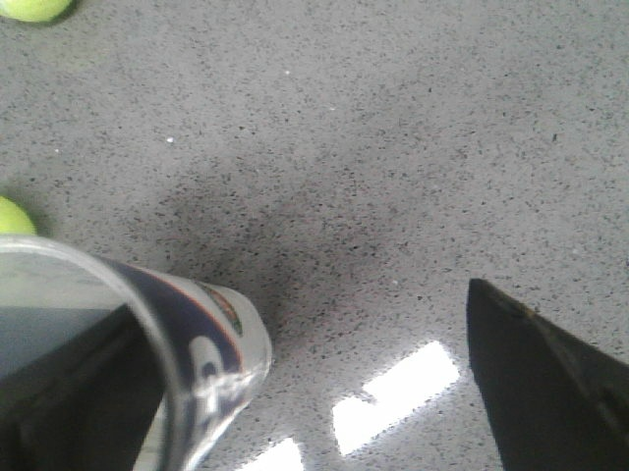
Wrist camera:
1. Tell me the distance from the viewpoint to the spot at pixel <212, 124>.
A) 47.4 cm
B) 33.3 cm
B
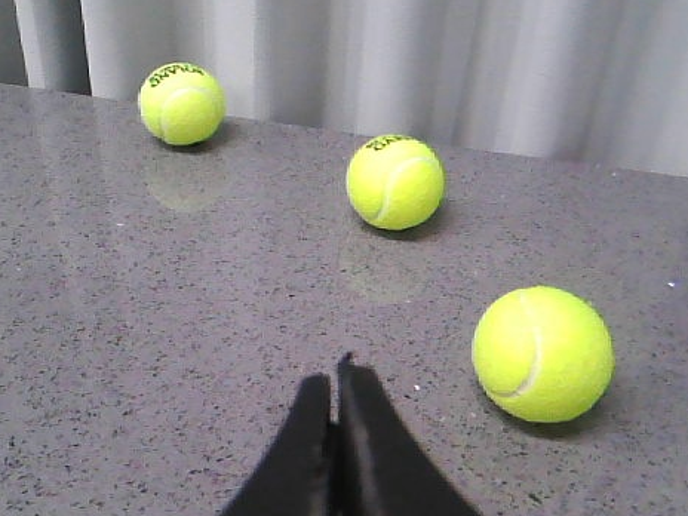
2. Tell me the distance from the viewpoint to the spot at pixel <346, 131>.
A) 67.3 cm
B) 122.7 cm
A
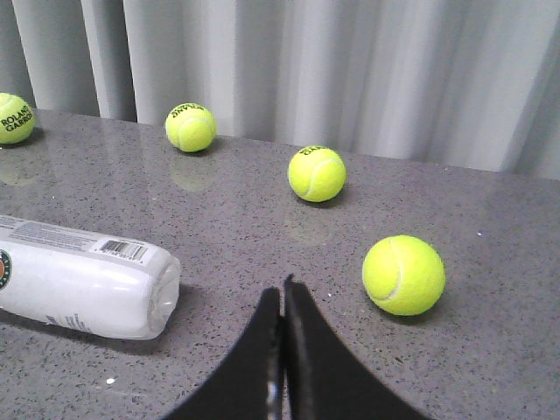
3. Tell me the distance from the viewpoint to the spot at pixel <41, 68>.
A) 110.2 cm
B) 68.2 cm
B
